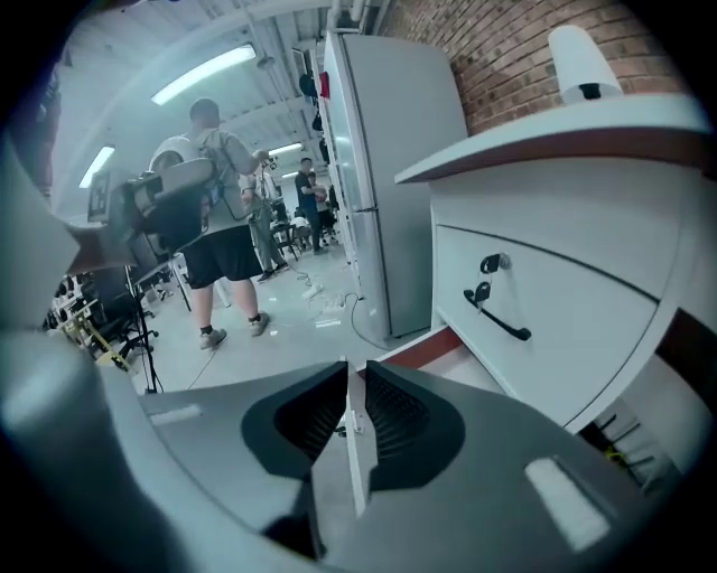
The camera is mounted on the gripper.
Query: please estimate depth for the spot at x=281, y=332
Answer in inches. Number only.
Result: 45.2
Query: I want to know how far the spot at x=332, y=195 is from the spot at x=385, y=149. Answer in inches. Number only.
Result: 49.3
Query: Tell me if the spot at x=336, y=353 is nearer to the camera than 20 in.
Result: nope
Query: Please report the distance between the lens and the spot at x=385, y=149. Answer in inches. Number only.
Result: 21.1
